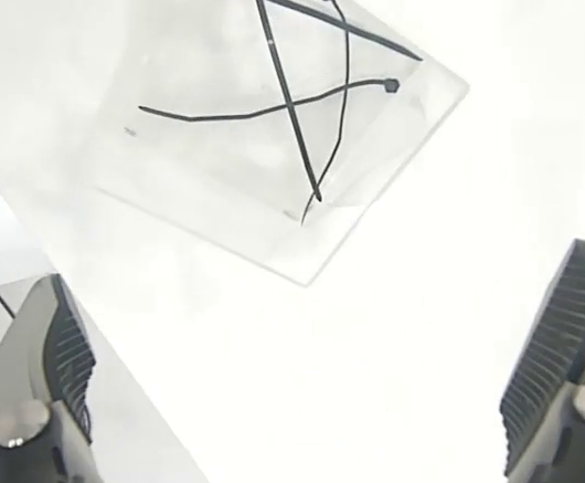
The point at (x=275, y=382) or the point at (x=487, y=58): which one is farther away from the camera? The point at (x=275, y=382)
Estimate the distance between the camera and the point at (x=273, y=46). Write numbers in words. Seven inches
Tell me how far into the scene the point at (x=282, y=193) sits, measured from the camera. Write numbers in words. Eight inches
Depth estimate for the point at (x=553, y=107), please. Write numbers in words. Eight inches
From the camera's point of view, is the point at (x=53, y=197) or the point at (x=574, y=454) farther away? The point at (x=53, y=197)
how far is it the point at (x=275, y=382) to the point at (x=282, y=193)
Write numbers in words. Five inches
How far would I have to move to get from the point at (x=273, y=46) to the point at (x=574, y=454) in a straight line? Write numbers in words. Six inches
